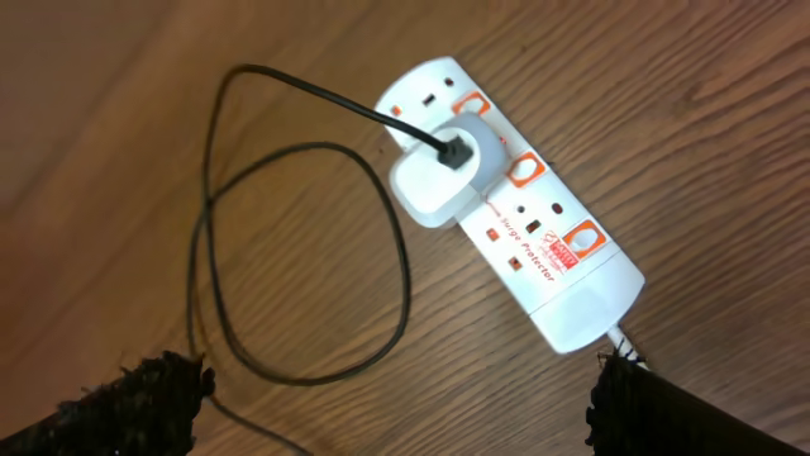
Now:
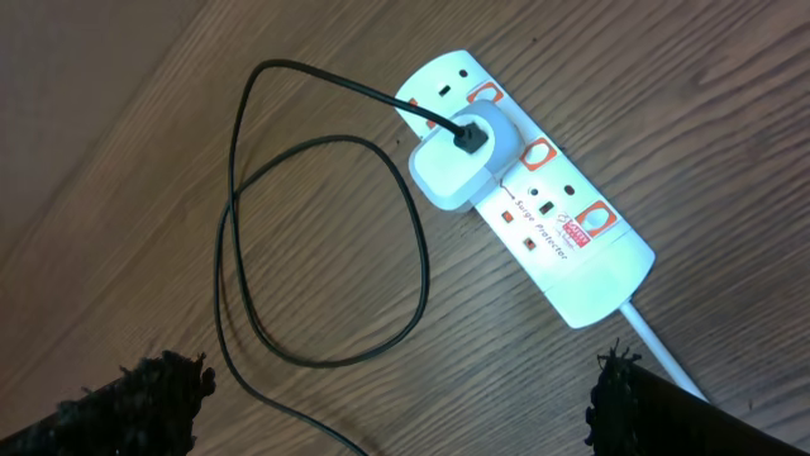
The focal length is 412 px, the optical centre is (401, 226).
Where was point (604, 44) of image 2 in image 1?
[595, 55]
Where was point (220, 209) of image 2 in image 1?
[194, 217]
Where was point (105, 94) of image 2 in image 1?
[73, 92]
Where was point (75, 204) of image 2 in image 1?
[41, 206]
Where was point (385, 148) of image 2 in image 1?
[367, 157]
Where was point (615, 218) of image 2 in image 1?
[604, 239]
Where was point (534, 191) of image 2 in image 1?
[521, 209]
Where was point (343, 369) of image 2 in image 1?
[321, 387]
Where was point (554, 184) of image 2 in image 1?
[542, 201]
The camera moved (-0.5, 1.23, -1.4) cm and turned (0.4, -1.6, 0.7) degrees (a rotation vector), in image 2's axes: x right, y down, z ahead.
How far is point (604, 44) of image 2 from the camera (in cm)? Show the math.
Same point in image 1: (595, 55)
Lens distortion: small
With the camera's turn undone = (595, 55) rotated by (-0.4, 1.6, -0.7) degrees = (607, 54)
Disparity in y = 54 - 44 = 10 px
Pixels from centre = 54 - 226 = -172 px
Depth = (focal length * move down - pixels from centre * move ahead) / disparity = (412 * 1.23 - (-172) * (-1.4)) / 10 = (506.76 - 240.8) / 10 = 265.96 / 10 = 26.6 cm
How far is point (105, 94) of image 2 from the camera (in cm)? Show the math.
Same point in image 1: (73, 92)
Lens distortion: small
With the camera's turn undone = (73, 92) rotated by (-0.4, 1.6, -0.7) degrees = (91, 102)
Disparity in x = 91 - 105 = -14 px
Pixels from centre = 91 - 401 = -310 px
Depth = (focal length * move right - pixels from centre * move ahead) / disparity = (412 * (-0.5) - (-310) * (-1.4)) / (-14) = (-206 - 434) / (-14) = -640 / (-14) = 45.7 cm
